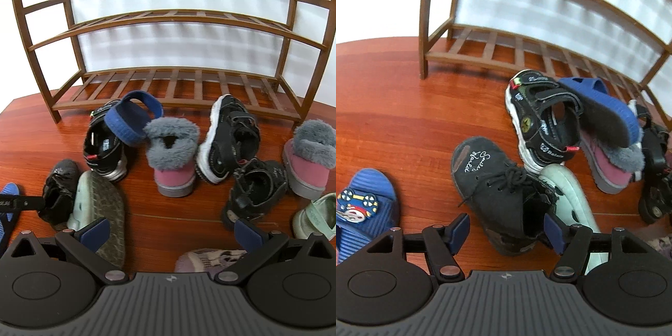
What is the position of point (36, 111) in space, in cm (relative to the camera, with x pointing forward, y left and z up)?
(56.8, 48.7, 21.2)

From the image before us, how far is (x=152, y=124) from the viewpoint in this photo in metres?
0.292

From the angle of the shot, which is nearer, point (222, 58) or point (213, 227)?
point (213, 227)

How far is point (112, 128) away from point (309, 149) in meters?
0.291

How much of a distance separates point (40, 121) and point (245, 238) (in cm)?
65.2

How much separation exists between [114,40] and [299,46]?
1.951 ft

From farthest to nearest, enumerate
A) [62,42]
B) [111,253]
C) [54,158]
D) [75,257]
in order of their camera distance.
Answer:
[62,42] > [54,158] > [111,253] > [75,257]

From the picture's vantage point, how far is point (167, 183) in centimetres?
30.2

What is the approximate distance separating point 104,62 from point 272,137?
0.580 metres

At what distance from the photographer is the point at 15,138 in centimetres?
48.2

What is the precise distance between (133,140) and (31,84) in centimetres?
77.4

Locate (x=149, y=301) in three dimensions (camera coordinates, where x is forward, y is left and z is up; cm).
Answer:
(4.4, 0.5, -3.7)

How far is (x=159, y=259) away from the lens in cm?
26.6

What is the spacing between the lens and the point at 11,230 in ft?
0.947

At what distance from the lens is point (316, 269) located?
0.046m

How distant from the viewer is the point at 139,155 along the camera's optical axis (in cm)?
39.6

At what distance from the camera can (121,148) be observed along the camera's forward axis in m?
0.327

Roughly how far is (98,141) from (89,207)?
0.458 ft

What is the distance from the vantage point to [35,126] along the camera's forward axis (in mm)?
504

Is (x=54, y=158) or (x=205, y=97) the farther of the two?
(x=205, y=97)

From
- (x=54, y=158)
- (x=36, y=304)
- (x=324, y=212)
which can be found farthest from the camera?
(x=54, y=158)

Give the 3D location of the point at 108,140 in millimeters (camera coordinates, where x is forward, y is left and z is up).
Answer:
(336, 108, 50)

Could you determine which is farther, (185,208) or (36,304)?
(185,208)
